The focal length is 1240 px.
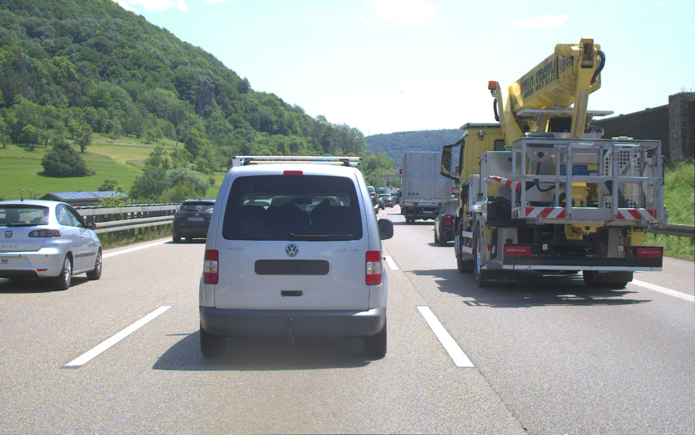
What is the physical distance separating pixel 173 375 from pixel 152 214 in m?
35.4

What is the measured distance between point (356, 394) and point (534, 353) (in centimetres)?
294

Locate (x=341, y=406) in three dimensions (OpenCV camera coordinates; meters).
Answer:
(-0.03, 1.39, 9.03)

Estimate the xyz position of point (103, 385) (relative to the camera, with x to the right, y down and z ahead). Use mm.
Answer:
(-1939, 1374, 9942)

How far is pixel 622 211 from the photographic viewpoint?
17342 millimetres

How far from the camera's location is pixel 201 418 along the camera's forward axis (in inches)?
333

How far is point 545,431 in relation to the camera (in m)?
8.09

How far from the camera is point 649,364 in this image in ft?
37.0

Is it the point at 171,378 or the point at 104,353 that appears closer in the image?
the point at 171,378

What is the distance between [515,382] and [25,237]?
10887 millimetres

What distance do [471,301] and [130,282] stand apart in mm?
6552

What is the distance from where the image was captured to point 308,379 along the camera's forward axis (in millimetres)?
10404

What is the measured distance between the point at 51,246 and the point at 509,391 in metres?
10.9

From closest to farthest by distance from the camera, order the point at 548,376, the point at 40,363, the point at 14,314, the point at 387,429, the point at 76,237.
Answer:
the point at 387,429
the point at 548,376
the point at 40,363
the point at 14,314
the point at 76,237

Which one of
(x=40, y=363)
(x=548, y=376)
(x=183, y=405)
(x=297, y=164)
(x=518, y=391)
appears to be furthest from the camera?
(x=297, y=164)

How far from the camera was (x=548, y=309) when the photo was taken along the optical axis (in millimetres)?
16661

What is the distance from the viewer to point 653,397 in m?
9.45

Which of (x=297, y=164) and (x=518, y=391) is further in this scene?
(x=297, y=164)

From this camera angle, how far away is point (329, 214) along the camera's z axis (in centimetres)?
1082

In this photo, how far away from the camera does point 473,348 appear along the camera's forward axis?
40.4ft

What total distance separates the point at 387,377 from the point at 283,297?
1.15 metres

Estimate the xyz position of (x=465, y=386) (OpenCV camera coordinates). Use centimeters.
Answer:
(96, 138, 992)
